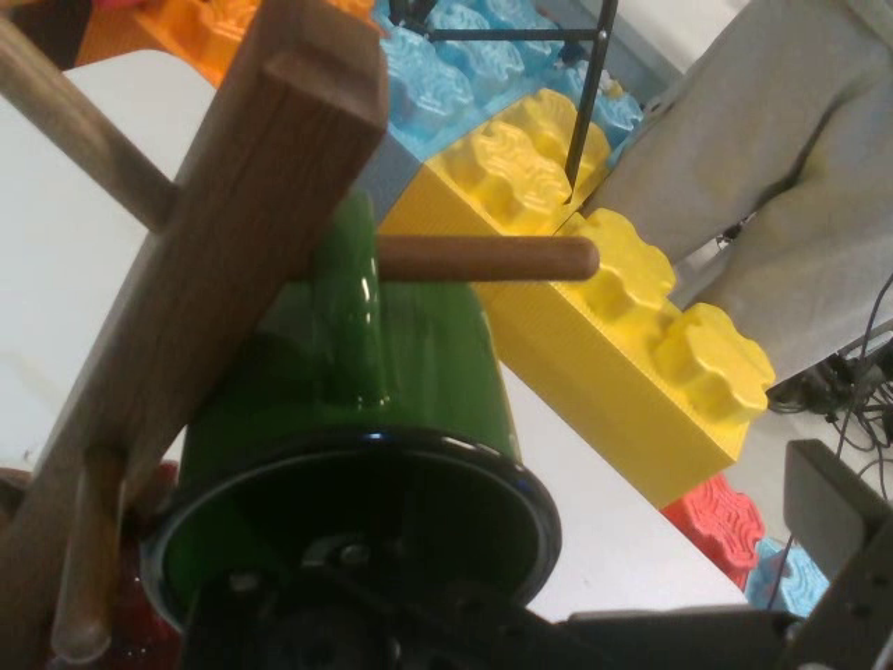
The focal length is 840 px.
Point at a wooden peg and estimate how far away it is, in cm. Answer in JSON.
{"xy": [489, 257], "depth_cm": 16.7}
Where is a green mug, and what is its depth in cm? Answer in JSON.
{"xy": [349, 418], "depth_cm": 16.0}
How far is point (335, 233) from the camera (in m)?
0.160
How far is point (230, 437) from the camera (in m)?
0.169
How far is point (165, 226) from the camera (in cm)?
15.1
